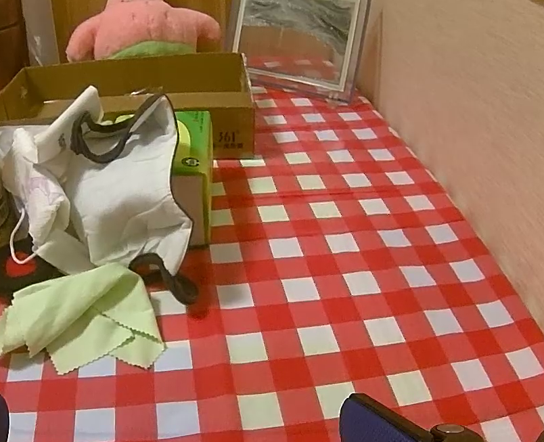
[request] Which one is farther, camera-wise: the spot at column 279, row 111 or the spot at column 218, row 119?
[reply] the spot at column 279, row 111
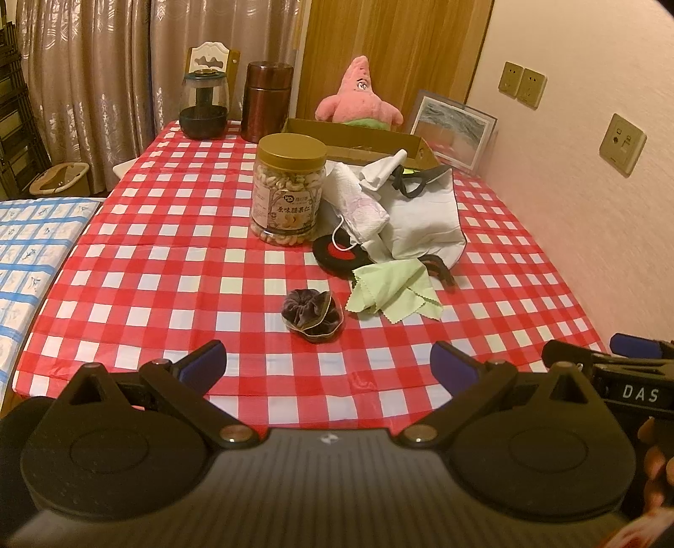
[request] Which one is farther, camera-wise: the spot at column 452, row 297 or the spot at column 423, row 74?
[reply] the spot at column 423, row 74
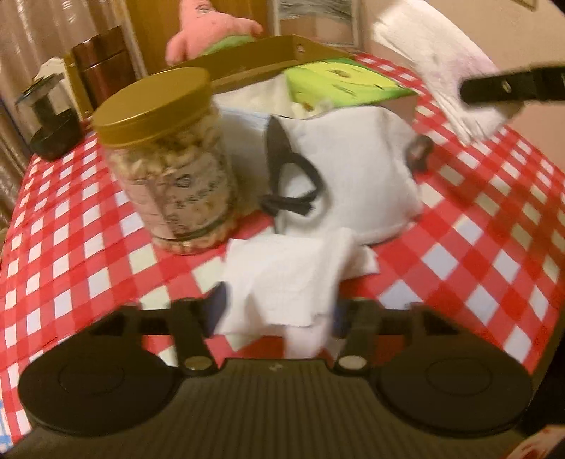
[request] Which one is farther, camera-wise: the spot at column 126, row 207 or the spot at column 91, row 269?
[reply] the spot at column 126, row 207
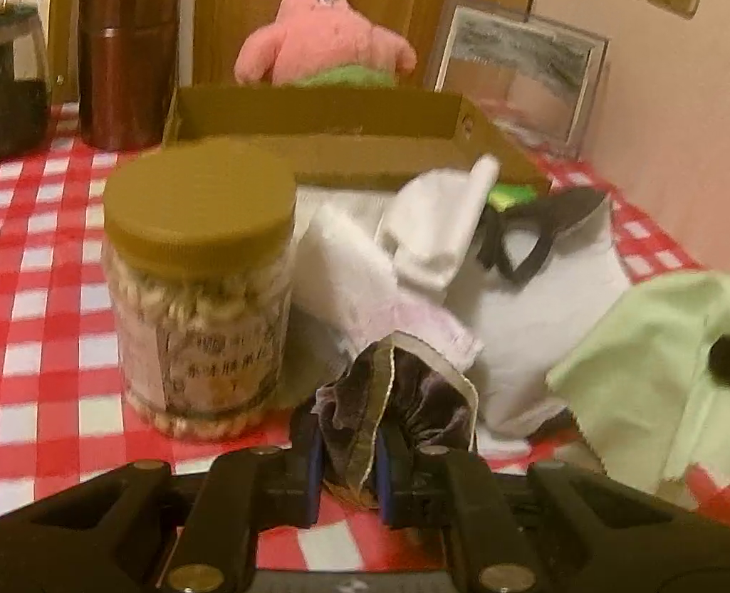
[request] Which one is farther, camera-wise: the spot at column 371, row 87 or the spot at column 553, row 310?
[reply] the spot at column 371, row 87
